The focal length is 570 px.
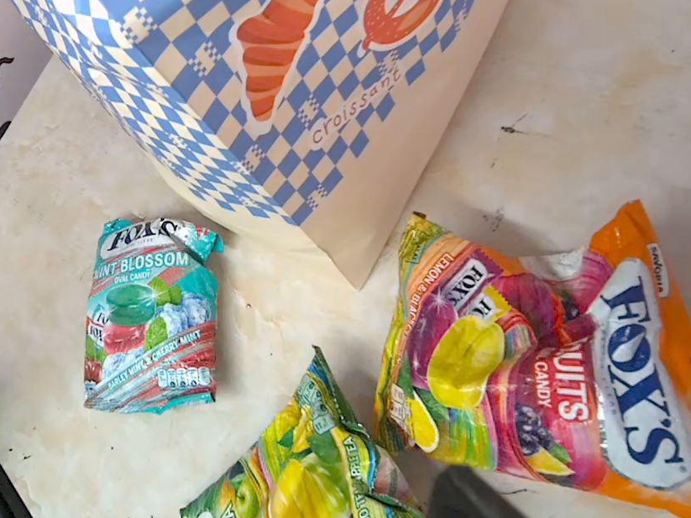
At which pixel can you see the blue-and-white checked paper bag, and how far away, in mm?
(314, 34), 247 mm

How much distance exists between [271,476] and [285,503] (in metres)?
0.022

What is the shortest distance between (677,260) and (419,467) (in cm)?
16.6

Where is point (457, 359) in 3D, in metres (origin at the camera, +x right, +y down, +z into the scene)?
(0.050, 0.046, 0.335)

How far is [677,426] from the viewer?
0.314m

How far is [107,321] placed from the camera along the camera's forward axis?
1.387 feet

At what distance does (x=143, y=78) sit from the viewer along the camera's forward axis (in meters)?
0.207

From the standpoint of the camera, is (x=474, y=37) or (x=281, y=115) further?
(x=474, y=37)

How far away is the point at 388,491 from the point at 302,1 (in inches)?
9.30

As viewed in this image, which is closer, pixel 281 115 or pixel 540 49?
pixel 281 115

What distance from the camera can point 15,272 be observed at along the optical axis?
52.8cm

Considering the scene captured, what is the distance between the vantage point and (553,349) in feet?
1.064

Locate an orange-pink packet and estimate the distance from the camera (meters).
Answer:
(574, 365), 0.310 meters

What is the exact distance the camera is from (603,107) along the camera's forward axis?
40.0cm

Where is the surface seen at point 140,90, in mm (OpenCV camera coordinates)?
(-84, -66, 219)

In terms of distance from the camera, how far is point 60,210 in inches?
20.99

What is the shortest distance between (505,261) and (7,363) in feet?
1.430

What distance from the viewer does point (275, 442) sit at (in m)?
0.358

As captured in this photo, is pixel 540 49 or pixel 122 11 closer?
pixel 122 11
